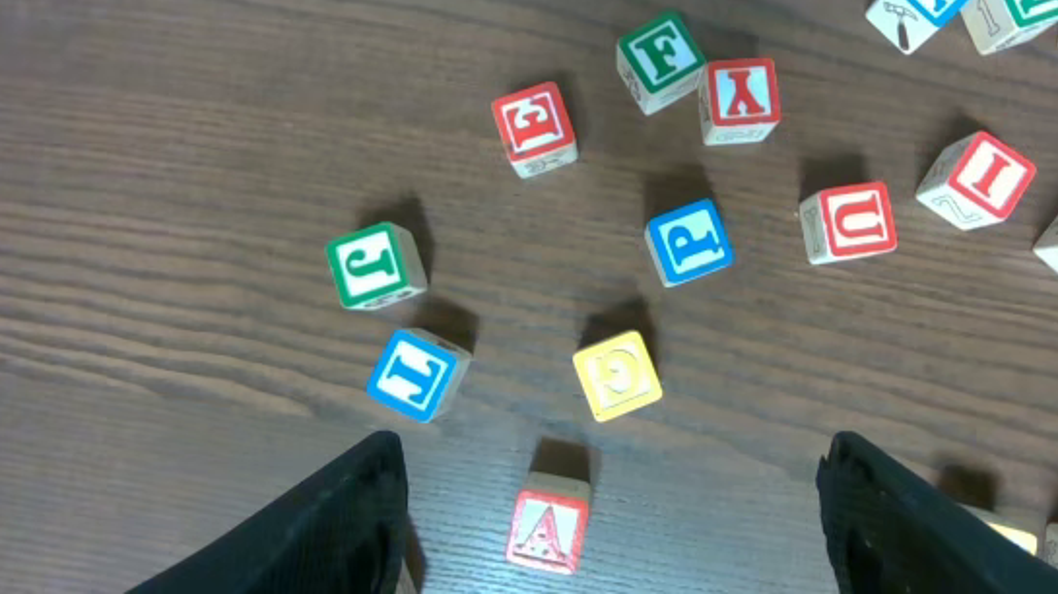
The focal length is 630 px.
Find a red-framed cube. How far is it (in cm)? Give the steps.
Location: (532, 117)
Edges: (522, 92), (548, 169)
Apparent size = √((548 − 522)² + (169 − 92)²) = 81 px
Actual size ≈ 3.6 cm
Distance from the camera = focal length × actual size / apparent size = 630 × 3.6 / 81 = 28.0 cm
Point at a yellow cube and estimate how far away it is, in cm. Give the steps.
Location: (614, 363)
Edges: (605, 342), (631, 411)
Apparent size = √((631 − 605)² + (411 − 342)²) = 74 px
Actual size ≈ 3.0 cm
Distance from the camera = focal length × actual size / apparent size = 630 × 3.0 / 74 = 25.5 cm
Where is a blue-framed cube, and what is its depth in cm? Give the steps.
Location: (688, 237)
Edges: (653, 256), (724, 229)
Apparent size = √((724 − 653)² + (256 − 229)²) = 76 px
Actual size ≈ 3.2 cm
Distance from the camera = focal length × actual size / apparent size = 630 × 3.2 / 76 = 26.5 cm
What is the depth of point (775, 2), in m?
0.313
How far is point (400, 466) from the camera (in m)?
0.097
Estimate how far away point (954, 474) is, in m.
0.287
